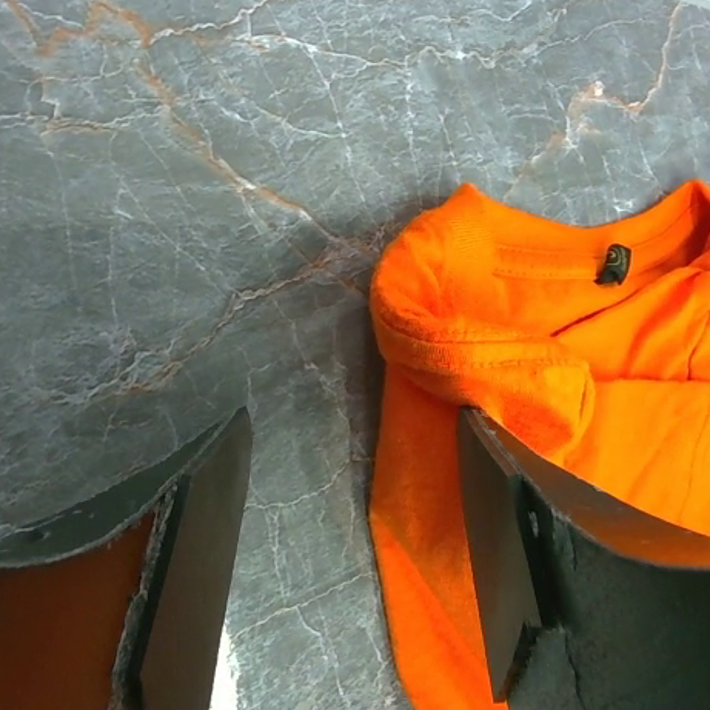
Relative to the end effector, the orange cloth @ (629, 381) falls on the right.
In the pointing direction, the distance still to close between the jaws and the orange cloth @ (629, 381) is 5.7 cm.
